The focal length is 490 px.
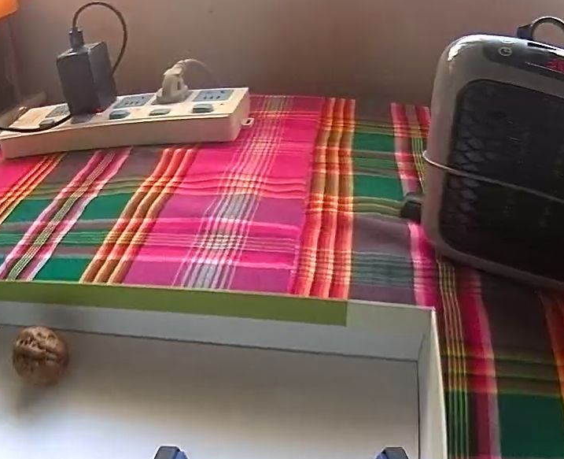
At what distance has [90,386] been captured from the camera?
0.682ft

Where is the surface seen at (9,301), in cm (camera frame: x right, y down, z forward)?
(-14.9, 3.3, 23.4)

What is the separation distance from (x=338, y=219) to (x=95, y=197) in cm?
18.5

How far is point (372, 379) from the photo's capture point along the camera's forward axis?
0.674 feet

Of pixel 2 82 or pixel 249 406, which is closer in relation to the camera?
pixel 249 406

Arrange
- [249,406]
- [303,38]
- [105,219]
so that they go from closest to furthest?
[249,406] < [105,219] < [303,38]

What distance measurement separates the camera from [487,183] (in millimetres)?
232

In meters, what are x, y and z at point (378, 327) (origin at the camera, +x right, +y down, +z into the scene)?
(0.042, 0.042, 0.203)

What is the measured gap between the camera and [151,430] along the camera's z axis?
189mm

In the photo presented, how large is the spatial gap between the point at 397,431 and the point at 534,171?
5.60 inches

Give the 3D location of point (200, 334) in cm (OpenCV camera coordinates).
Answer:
(-3.8, 4.8, 22.1)

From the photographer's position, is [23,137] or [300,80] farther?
[300,80]

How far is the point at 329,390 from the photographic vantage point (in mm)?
202

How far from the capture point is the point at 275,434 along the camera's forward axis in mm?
186

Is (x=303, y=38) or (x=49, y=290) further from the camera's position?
(x=303, y=38)

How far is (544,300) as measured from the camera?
0.809ft

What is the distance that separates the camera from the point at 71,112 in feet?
1.437

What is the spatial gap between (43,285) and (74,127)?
0.248m

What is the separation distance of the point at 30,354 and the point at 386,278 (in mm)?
190

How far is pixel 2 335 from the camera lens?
0.782ft

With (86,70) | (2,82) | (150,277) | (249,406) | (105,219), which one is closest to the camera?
(249,406)

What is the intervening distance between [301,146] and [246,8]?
0.757ft

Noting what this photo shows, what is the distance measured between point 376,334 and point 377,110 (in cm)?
31.8
